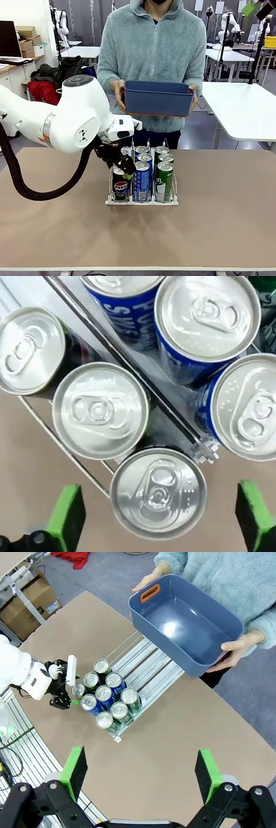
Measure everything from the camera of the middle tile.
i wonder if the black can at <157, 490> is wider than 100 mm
Nope.
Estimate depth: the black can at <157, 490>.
About 6.0 in.
